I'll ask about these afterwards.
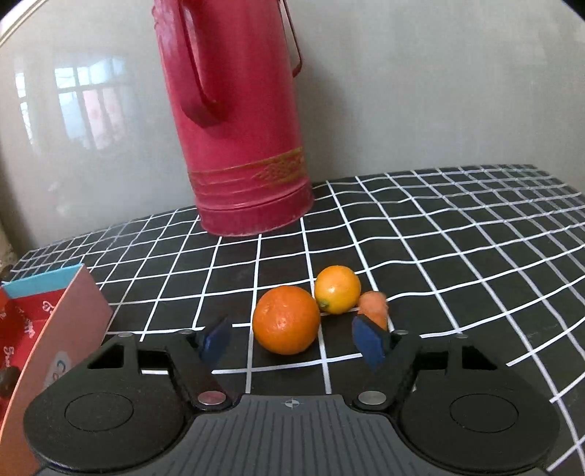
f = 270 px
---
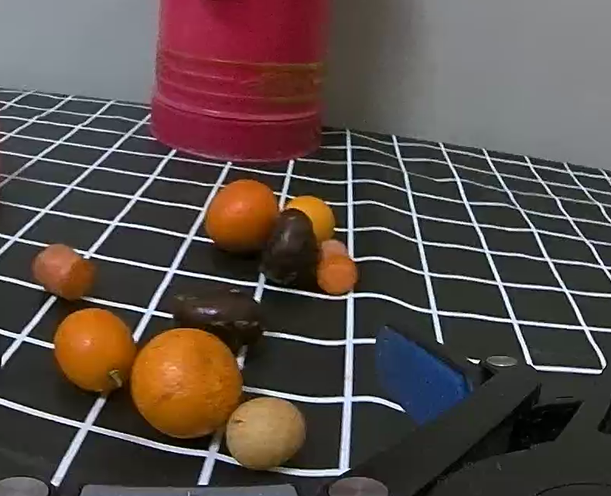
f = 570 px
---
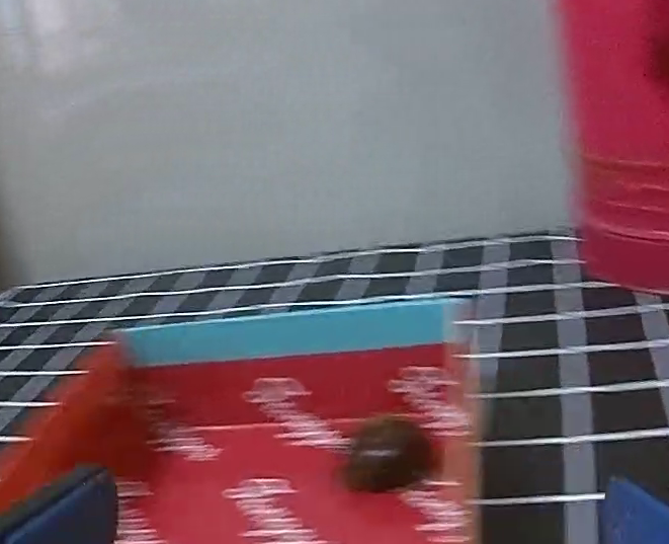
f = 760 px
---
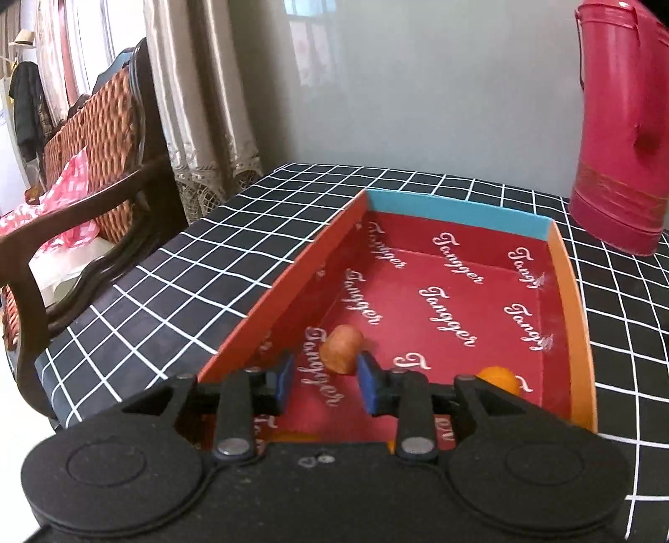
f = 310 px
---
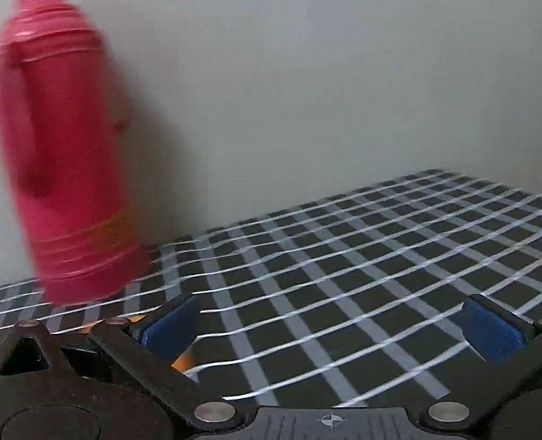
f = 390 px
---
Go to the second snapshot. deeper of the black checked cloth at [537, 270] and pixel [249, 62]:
Pixel [249, 62]
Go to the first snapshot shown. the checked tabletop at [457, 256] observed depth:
8.1 in
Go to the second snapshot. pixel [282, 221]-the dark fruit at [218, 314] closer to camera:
The dark fruit at [218, 314]
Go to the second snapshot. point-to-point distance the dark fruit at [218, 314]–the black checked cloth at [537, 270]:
8.5 in
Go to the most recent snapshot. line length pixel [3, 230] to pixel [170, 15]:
14.9 in
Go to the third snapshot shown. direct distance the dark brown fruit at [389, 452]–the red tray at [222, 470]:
3.2 in
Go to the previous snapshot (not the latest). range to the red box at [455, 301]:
8.5 in
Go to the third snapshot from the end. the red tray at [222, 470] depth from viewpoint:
12.7 in
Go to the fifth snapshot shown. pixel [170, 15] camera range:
18.9 in
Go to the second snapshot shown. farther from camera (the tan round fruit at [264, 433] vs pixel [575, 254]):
Pixel [575, 254]
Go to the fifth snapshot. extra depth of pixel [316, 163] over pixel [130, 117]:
3.5 in
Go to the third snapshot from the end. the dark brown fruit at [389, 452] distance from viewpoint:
11.2 in
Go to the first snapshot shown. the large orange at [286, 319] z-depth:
5.6 in
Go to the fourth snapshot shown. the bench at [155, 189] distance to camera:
23.0 in
